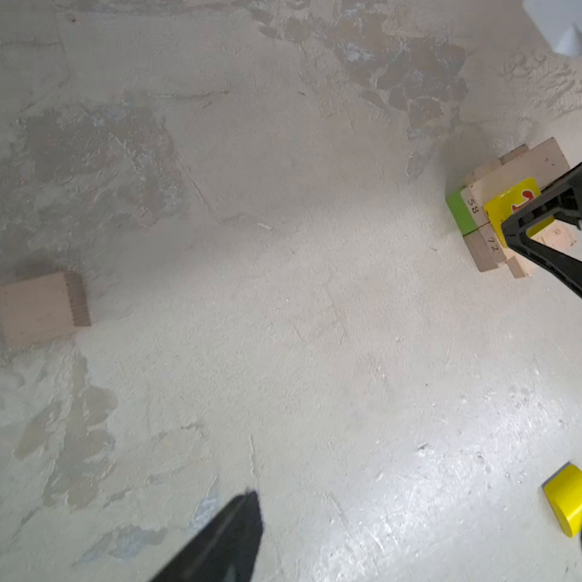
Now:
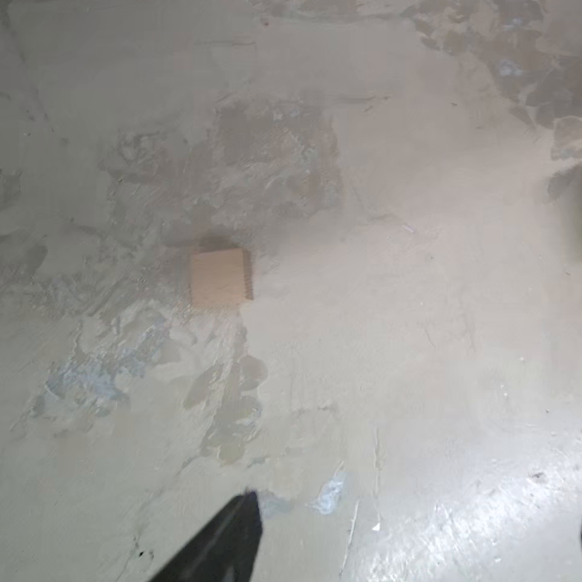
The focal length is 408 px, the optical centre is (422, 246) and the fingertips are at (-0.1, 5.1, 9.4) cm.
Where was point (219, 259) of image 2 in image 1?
[35, 287]
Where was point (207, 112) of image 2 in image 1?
[7, 124]
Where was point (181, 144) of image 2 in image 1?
out of view
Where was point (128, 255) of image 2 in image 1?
out of view
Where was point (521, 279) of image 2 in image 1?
[389, 261]
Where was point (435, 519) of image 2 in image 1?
[323, 512]
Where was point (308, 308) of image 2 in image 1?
[158, 324]
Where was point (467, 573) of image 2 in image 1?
[361, 556]
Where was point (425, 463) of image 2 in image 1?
[306, 459]
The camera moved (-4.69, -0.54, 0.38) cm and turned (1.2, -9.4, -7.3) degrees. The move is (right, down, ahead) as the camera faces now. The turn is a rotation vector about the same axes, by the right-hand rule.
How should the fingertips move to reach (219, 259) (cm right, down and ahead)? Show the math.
Match in image 1: (35, 287)
Lens distortion: small
Without the rotation = (35, 287) rotated by (-1.2, 9.4, 7.3) degrees = (143, 250)
Parallax in x = 143 - 219 = -76 px
Pixels from centre = 143 - 422 = -279 px
Depth = (focal length × move right - pixels from centre × move ahead) / parallax = (408 × (-4.69) - (-279) × 0.38) / (-76) = (-1913.52 - (-106.02)) / (-76) = -1807.5 / (-76) = 23.8 cm
Right of the camera = (x - centre x) × depth / focal length = (219 - 422) × 23.8 / 408 = -11.8 cm
Down from the camera = (y - centre y) × depth / focal length = (259 - 246) × 23.8 / 408 = 0.8 cm
Offset = (right, down, depth) - fingertips = (-11.8, 0.8, 23.8) - (-0.1, 5.1, 9.4) = (-11.7, -4.3, 14.4) cm
Between the fingers? no
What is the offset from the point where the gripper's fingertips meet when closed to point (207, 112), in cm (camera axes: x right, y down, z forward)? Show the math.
Match in image 1: (7, 124)
Lens distortion: small
Without the rotation = (7, 124) rotated by (-1.2, 9.4, 7.3) degrees = (141, 108)
Parallax in x = 141 - 207 = -66 px
Pixels from centre = 141 - 422 = -281 px
Depth = (focal length × move right - pixels from centre × move ahead) / parallax = (408 × (-4.69) - (-281) × 0.38) / (-66) = (-1913.52 - (-106.78)) / (-66) = -1806.74 / (-66) = 27.4 cm
Right of the camera ≈ -14.4 cm
Down from the camera ≈ -8.4 cm
Offset = (right, down, depth) - fingertips = (-14.4, -8.4, 27.4) - (-0.1, 5.1, 9.4) = (-14.3, -13.5, 18.0) cm
Between the fingers? no
